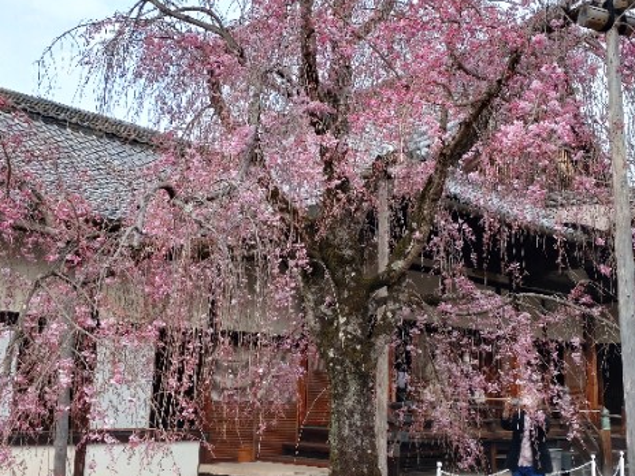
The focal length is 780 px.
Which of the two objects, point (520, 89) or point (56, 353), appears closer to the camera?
point (56, 353)

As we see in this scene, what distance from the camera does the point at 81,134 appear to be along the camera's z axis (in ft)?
45.7

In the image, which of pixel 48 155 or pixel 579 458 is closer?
pixel 48 155

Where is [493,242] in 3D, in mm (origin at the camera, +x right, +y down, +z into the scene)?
(2913, 79, 12795)

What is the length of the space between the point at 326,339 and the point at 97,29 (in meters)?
3.23

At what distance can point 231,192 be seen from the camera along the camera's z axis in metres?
5.56

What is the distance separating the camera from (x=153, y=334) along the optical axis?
5.02 m

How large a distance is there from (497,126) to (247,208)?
2.28 meters

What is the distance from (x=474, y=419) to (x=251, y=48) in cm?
817

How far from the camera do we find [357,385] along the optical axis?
234 inches

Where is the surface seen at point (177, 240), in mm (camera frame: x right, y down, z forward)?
(-892, 13, 4992)

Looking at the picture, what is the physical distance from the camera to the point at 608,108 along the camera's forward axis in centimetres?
561

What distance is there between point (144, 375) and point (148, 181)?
235 cm

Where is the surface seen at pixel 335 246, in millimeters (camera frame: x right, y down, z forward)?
(153, 73, 6405)

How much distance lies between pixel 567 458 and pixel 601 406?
238 centimetres

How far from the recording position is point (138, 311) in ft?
18.5

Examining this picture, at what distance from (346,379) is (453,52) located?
264 cm

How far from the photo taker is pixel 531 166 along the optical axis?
21.7ft

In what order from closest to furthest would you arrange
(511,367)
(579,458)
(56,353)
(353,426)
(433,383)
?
(56,353) < (353,426) < (433,383) < (511,367) < (579,458)

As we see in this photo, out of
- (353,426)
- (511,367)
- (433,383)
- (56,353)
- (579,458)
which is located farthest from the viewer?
(579,458)

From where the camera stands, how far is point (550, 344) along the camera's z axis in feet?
32.3

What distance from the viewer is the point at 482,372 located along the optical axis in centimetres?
1151
